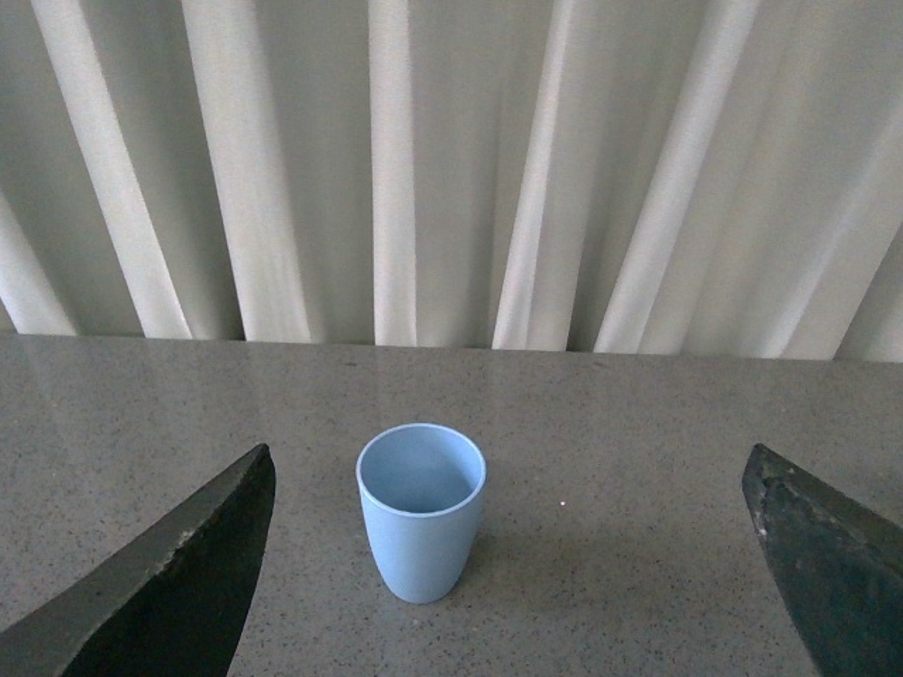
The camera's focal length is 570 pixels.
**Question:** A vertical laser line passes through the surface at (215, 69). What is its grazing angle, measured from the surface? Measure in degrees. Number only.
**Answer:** 4

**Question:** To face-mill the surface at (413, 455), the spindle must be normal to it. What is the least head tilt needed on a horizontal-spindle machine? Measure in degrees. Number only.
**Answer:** 6

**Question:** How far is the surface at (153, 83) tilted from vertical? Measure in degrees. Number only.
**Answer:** 1

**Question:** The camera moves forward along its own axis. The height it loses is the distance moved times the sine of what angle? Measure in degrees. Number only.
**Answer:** 31

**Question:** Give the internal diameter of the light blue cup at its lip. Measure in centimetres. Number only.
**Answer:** 7.5

